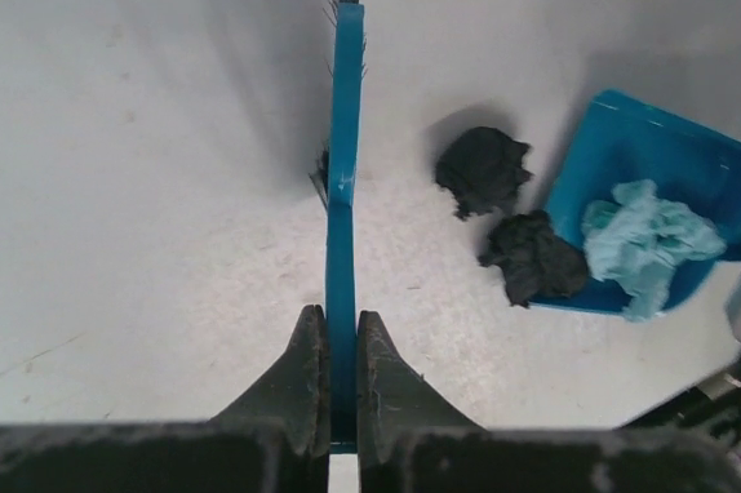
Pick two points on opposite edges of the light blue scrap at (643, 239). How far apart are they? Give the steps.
Physical size ≈ 6.0 cm
Endpoints: (601, 280), (682, 203)
Size in pixels = √((682 - 601)² + (280 - 203)²) = 112 px
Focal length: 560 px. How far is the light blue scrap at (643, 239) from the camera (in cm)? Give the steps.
Distance = focal length × physical size / size in pixels = 560 × 6.0 / 112 = 30.0 cm
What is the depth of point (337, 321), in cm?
12.3
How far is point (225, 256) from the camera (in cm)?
26.0
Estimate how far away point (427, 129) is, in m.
0.263
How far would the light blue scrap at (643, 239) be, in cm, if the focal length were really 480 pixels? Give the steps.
Distance = focal length × physical size / size in pixels = 480 × 6.0 / 112 = 25.7 cm
